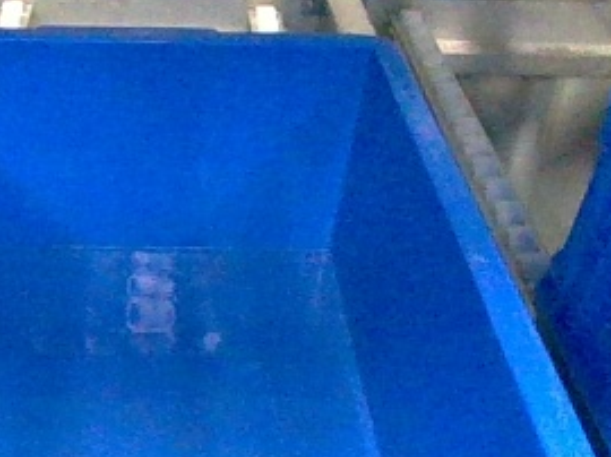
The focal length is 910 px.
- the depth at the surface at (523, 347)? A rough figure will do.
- around 41 centimetres
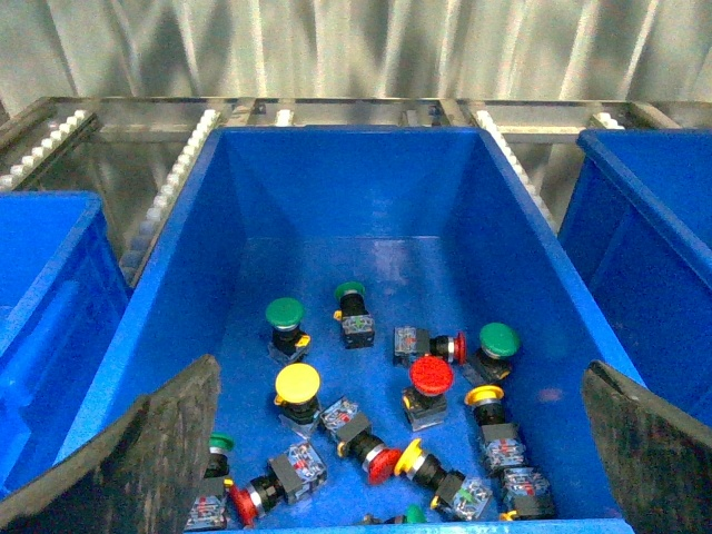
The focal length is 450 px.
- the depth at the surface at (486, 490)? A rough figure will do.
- around 37 centimetres
